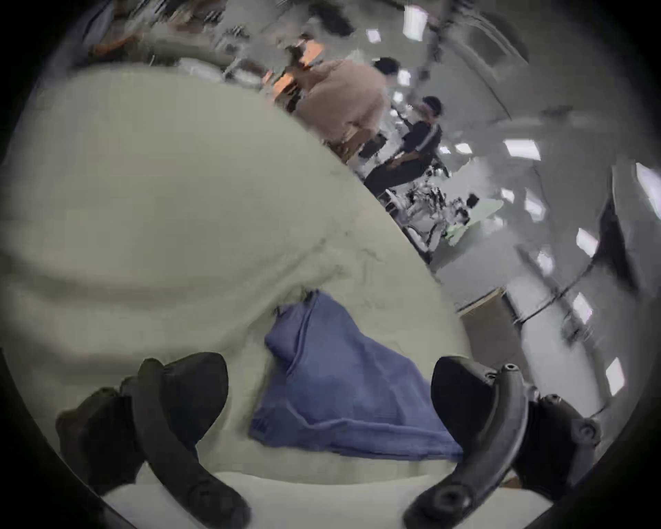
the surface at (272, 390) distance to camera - 13 cm
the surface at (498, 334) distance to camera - 87 cm
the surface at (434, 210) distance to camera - 296 cm
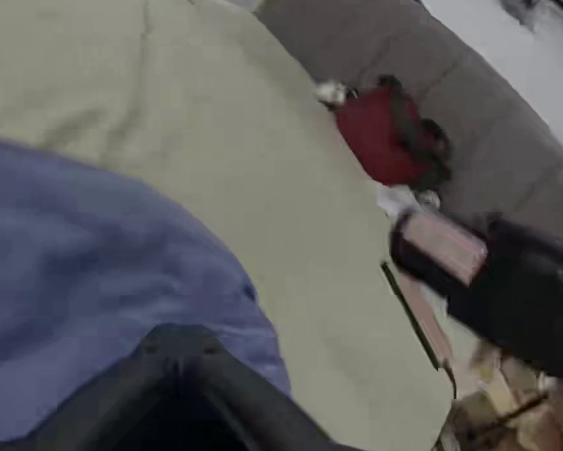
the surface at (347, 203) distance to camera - 55 cm
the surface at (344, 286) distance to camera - 39 cm
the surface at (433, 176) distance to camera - 74 cm
